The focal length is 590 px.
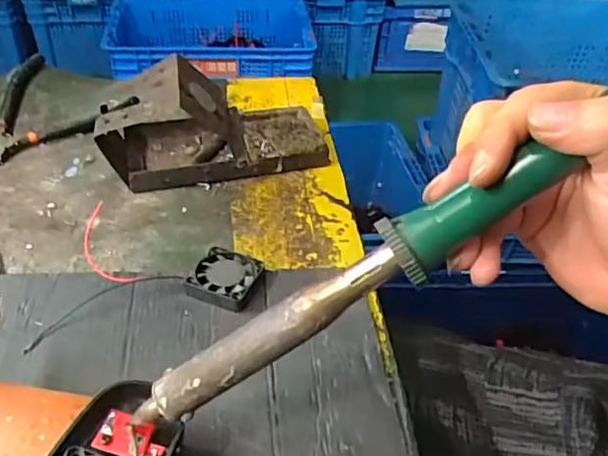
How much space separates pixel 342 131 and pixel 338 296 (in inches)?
42.01

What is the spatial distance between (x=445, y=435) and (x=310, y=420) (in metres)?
0.115

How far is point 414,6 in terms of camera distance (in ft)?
6.294

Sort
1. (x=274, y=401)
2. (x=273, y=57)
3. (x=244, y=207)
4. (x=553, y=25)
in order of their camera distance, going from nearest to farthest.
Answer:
(x=274, y=401) < (x=244, y=207) < (x=553, y=25) < (x=273, y=57)

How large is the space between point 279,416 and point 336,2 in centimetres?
173.5

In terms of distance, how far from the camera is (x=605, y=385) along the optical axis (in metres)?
0.396

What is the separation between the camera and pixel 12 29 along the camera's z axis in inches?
71.50

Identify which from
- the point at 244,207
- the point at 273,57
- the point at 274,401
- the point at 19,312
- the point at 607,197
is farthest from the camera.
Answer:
the point at 273,57

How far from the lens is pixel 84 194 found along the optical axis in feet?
1.455

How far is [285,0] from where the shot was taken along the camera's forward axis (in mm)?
1799

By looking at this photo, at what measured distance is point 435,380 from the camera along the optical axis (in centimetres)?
40.1

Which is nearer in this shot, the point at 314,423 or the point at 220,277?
the point at 314,423

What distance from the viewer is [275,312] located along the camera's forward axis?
0.824 ft

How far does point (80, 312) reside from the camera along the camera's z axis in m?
0.353

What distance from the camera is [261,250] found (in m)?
0.409

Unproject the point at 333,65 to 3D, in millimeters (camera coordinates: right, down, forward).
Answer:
(100, -549, 1984)

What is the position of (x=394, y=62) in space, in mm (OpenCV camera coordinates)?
(316, -574, 2038)

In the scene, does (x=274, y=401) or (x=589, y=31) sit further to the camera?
(x=589, y=31)

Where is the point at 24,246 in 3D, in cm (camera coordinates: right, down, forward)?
(-19.3, 1.3, 40.2)

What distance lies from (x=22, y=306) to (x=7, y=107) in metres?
0.225

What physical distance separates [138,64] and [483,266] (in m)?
1.497

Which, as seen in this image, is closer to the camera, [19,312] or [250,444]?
[250,444]

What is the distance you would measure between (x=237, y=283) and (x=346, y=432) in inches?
4.49
